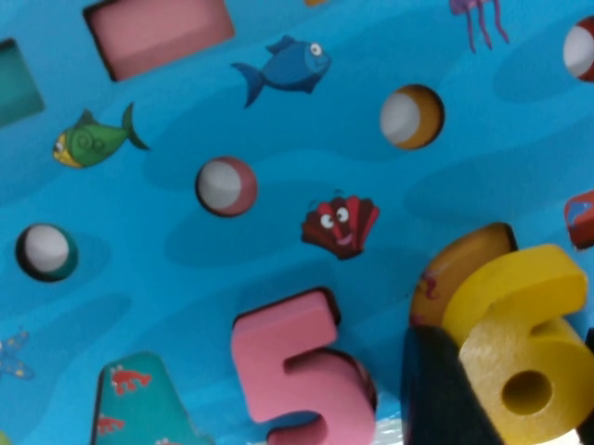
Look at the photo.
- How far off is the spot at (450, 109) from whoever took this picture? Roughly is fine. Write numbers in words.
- one hundred thirteen millimetres
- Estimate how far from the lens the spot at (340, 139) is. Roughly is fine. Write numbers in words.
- one hundred thirteen millimetres
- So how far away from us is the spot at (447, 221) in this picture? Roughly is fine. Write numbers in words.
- one hundred seventeen millimetres
